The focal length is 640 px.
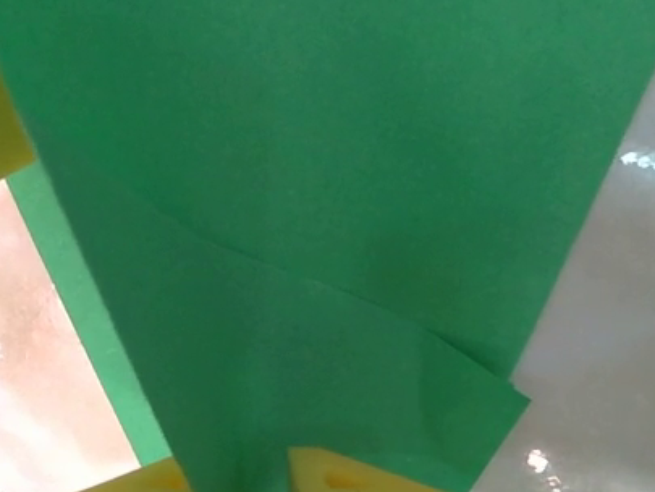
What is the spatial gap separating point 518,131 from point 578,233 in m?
0.016

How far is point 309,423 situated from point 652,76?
0.065 meters

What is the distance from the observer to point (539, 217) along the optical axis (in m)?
0.088

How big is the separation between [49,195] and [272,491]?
0.060m

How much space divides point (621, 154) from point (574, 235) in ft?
0.039

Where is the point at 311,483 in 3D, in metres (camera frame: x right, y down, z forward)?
(-0.002, 0.029, 0.078)

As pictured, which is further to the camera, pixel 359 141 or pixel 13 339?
pixel 13 339

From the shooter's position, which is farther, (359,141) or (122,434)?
(122,434)

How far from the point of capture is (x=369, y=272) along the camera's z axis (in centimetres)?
9.4

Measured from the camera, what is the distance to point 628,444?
0.313 feet

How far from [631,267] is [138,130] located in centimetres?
7.0

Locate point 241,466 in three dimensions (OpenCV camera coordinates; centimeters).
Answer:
(-1.1, 2.9, 8.3)

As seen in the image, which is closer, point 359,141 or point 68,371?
point 359,141

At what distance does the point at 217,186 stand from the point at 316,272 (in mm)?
19

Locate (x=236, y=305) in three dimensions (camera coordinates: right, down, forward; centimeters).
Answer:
(-1.3, 0.9, 9.3)

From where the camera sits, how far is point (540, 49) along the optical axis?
3.22 inches

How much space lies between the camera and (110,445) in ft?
0.374

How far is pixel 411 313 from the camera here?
0.094m

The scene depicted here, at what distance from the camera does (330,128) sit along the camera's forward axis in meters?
0.089

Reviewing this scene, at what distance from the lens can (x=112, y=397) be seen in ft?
0.365

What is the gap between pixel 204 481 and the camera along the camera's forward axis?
7.4cm
